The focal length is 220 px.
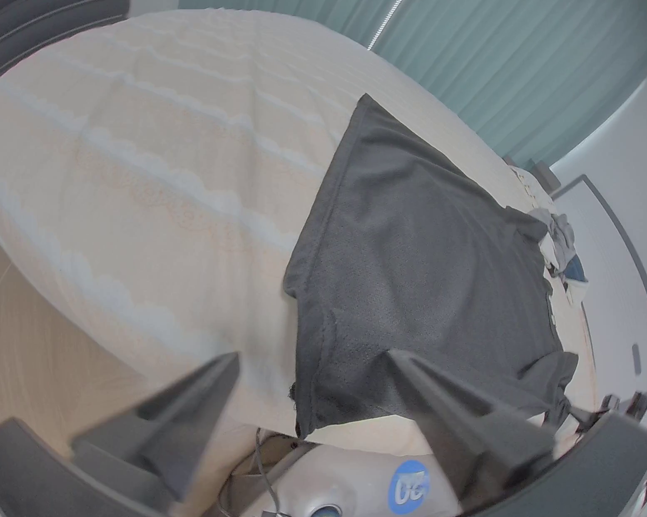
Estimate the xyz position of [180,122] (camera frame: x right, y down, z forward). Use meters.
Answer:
(-0.108, -0.103, 0.127)

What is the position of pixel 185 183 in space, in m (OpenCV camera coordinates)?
(-0.084, -0.045, 0.112)

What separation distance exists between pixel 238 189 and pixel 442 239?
0.657 ft

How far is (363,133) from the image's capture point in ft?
0.76

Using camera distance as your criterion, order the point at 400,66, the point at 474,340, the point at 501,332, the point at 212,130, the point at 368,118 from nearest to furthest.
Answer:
the point at 212,130
the point at 474,340
the point at 501,332
the point at 368,118
the point at 400,66

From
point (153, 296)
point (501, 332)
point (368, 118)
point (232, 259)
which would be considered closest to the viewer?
point (153, 296)

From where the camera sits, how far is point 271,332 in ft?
0.35

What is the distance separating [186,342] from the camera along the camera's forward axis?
8.9cm

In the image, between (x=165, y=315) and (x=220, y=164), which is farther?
(x=220, y=164)

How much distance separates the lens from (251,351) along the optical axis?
10.0 cm

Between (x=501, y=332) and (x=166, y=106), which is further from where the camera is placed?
(x=501, y=332)

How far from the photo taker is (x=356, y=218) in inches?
6.42

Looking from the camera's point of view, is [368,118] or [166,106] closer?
[166,106]

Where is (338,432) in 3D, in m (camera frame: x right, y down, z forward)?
(0.010, 0.107, 0.112)

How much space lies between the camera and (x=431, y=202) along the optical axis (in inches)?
9.25

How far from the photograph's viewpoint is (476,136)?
951 mm

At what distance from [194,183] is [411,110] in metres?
0.53

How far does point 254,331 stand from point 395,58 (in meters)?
1.69

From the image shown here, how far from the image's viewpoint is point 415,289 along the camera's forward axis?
0.525ft

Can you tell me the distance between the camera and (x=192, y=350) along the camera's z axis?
0.294 feet

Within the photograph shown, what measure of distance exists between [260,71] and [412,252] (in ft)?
0.94

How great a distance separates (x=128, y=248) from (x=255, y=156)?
0.11 m

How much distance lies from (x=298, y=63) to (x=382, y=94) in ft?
0.68
